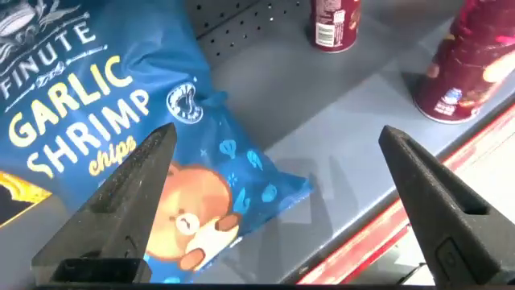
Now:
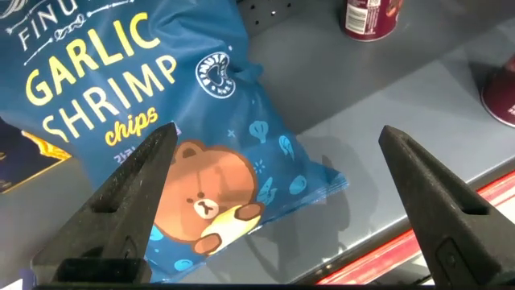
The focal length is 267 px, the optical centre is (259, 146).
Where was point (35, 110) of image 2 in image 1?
[20, 151]
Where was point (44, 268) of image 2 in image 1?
on the gripper
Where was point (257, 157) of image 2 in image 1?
[229, 172]
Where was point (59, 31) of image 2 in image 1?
[41, 79]
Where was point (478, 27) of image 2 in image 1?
[404, 44]
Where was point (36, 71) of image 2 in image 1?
[19, 114]
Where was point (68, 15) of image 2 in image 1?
[49, 65]
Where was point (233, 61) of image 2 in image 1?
[199, 91]
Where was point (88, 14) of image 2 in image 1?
[68, 62]
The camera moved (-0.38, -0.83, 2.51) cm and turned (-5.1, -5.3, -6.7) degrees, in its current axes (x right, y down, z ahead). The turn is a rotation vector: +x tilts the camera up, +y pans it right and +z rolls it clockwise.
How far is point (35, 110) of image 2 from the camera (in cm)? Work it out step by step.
Match in image 1: (20, 151)
Lens distortion: small
With the camera's turn undone = (20, 151) rotated by (5.1, 5.3, 6.7) degrees = (62, 103)
Disparity in x = 62 - 35 = 27 px
Pixels from centre = 62 - 259 = -197 px
Depth = (focal length × move right - pixels from centre × move ahead) / disparity = (267 × (-0.38) - (-197) × 2.51) / 27 = (-101.46 - (-494.47)) / 27 = 393.01 / 27 = 14.6 cm
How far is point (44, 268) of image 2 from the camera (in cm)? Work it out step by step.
Match in image 1: it moves with the camera, so can't triangulate
Depth ≈ 6.4 cm
